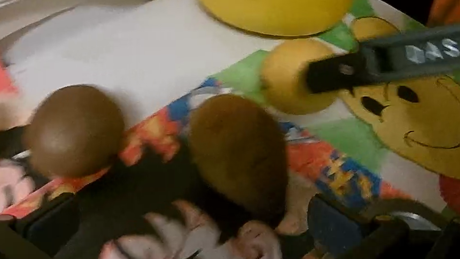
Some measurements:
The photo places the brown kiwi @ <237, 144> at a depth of 0.183 meters.
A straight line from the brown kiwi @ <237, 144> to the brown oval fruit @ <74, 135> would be 0.092 meters long.
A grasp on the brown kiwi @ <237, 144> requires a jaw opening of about 0.063 meters.
